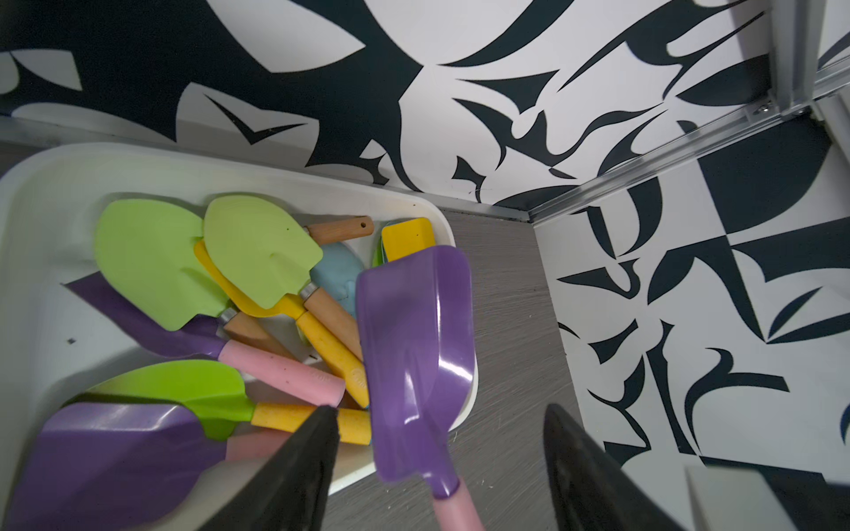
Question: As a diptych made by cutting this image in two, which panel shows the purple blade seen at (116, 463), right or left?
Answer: left

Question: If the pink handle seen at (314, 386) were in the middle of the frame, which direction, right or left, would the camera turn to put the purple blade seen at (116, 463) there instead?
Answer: left

